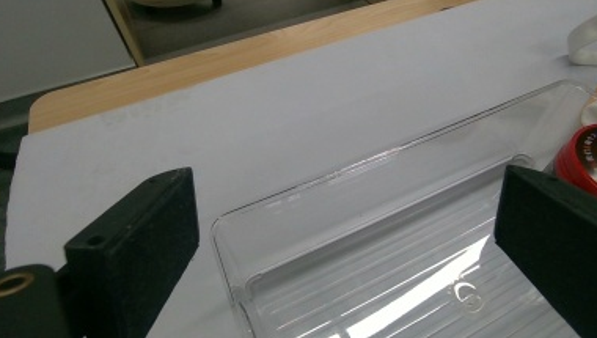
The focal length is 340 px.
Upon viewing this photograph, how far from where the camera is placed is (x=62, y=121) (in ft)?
1.19

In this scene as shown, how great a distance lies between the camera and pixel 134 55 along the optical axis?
132.0 centimetres

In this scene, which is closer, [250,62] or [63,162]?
[63,162]

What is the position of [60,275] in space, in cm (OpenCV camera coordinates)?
(-4.3, 1.9, 6.3)

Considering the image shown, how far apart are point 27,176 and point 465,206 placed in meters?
0.36

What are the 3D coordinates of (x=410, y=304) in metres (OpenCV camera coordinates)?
(0.071, 0.085, 0.212)

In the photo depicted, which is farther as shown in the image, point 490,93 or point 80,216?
point 490,93

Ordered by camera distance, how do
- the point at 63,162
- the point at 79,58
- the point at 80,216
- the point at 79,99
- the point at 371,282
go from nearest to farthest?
the point at 371,282 < the point at 80,216 < the point at 63,162 < the point at 79,99 < the point at 79,58

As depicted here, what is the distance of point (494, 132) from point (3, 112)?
156.6 centimetres

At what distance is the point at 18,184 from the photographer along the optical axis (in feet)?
0.97

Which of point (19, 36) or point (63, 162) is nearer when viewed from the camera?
point (63, 162)

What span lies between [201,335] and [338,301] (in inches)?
3.39

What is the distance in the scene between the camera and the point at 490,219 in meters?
0.24

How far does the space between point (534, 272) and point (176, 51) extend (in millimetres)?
1630

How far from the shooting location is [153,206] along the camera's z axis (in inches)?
2.95

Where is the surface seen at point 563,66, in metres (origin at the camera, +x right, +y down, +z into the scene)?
(0.288, -0.111, 0.355)

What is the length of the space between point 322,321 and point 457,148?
18.5 cm

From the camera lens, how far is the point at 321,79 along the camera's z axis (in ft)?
1.19

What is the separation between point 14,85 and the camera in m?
1.23

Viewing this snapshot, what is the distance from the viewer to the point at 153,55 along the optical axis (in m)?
1.50

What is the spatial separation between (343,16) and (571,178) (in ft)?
1.25

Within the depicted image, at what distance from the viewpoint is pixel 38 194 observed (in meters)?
0.29

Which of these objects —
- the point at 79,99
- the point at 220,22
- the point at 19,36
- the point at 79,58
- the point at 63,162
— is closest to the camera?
the point at 63,162
